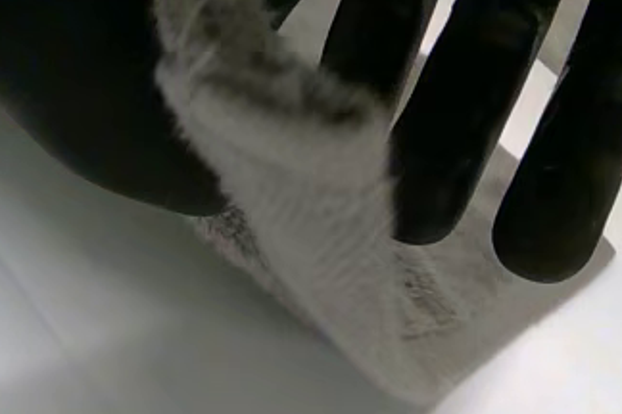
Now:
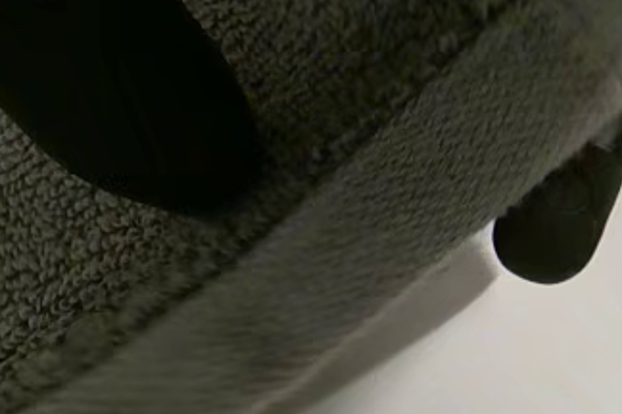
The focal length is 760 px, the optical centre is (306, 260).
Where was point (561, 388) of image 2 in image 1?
out of view
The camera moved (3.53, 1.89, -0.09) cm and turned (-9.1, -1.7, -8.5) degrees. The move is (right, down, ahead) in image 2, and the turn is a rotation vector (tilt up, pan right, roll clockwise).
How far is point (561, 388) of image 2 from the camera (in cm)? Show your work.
Match in image 1: out of view, so can't triangulate
Depth by eye ≈ 29.4 cm
